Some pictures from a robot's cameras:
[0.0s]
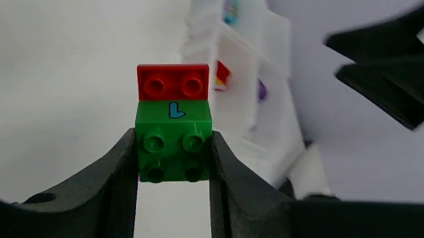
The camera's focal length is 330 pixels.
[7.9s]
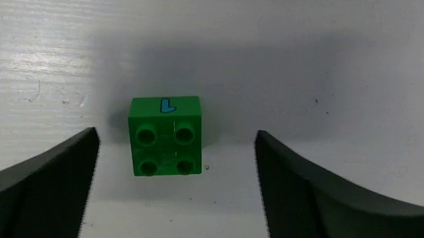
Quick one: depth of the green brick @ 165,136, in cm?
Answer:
14
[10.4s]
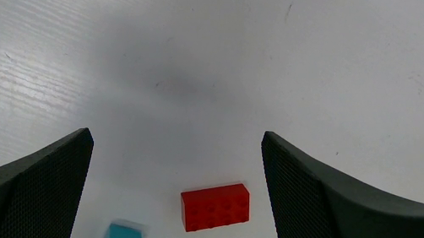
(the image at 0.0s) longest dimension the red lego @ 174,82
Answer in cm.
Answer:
3
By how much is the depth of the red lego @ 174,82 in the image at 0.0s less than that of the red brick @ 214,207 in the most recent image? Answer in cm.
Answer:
16
